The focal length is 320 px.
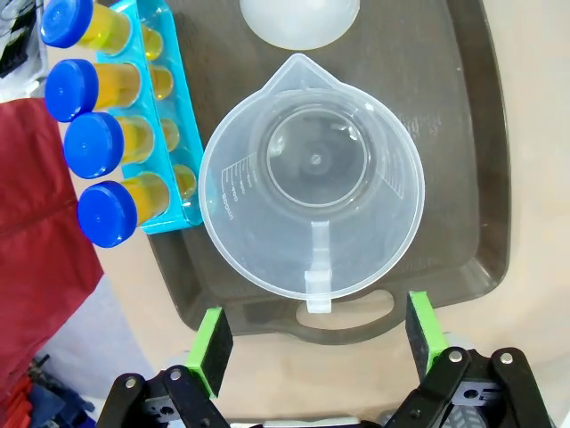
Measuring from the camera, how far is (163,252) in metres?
0.252

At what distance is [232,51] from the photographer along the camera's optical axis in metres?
0.217

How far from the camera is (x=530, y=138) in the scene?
0.705ft

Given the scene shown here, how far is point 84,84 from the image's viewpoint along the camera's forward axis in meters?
0.127

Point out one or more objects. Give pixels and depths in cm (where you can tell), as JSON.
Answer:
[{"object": "dark tray", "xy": [472, 160], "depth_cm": 22.4}, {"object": "measuring beaker", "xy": [312, 178]}]

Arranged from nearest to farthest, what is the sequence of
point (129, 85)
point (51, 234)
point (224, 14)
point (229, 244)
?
point (229, 244) → point (129, 85) → point (224, 14) → point (51, 234)

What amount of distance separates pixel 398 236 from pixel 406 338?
0.644ft

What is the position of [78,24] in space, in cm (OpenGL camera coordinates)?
(-10.8, 10.0, -12.0)

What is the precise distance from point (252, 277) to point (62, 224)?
1.140ft

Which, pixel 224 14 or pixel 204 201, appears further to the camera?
pixel 224 14

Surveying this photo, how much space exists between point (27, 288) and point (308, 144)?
36.9 centimetres

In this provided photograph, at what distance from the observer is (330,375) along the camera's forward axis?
313mm

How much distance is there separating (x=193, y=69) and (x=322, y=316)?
0.770 feet

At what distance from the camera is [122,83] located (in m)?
0.161

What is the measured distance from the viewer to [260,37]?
21.0 centimetres

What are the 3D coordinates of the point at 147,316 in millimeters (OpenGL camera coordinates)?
(-149, -104, -312)

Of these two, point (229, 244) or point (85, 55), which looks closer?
point (229, 244)

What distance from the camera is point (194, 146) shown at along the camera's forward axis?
226mm
